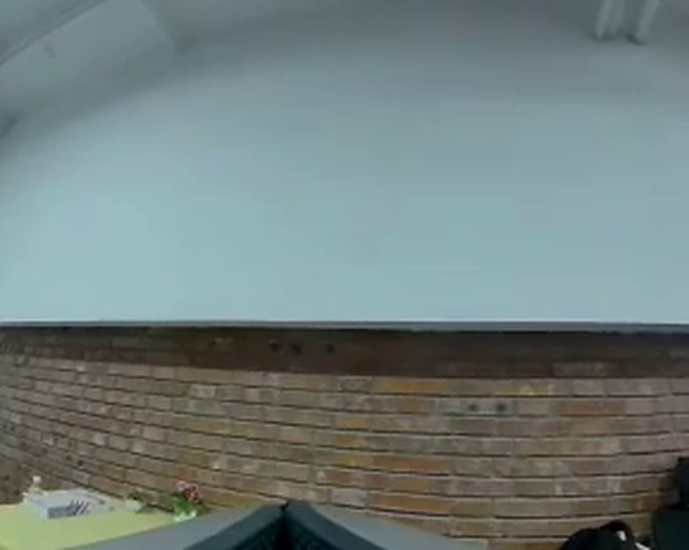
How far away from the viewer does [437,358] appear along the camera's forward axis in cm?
109.9

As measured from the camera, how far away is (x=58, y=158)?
172.1cm

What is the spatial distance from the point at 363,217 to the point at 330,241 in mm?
134

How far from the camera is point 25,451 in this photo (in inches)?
45.62

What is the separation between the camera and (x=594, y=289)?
972mm

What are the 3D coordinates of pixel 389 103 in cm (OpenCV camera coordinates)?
(18.3, -66.3, 137.0)

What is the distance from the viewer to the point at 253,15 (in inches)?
69.38

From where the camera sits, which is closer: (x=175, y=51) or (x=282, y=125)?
(x=282, y=125)

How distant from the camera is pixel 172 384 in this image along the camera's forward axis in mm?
1194

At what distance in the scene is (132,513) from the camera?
2.959 ft

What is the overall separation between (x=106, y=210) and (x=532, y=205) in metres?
1.695

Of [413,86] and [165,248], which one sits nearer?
[165,248]

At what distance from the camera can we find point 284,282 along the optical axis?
3.710 ft

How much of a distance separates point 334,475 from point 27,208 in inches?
84.70

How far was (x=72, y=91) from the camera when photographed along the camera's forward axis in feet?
6.649

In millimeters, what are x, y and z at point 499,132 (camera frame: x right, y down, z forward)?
(550, -510, 1240)

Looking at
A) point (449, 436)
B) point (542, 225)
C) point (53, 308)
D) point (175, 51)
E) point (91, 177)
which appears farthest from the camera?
point (175, 51)

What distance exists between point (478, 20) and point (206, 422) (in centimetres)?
206.8

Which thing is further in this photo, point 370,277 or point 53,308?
point 53,308

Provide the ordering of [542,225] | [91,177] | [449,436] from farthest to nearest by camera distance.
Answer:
[91,177], [542,225], [449,436]

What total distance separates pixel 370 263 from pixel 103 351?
1173 mm

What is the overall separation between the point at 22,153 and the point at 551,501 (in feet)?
10.967

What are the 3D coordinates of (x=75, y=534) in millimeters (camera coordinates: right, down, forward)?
(-686, 660, 620)
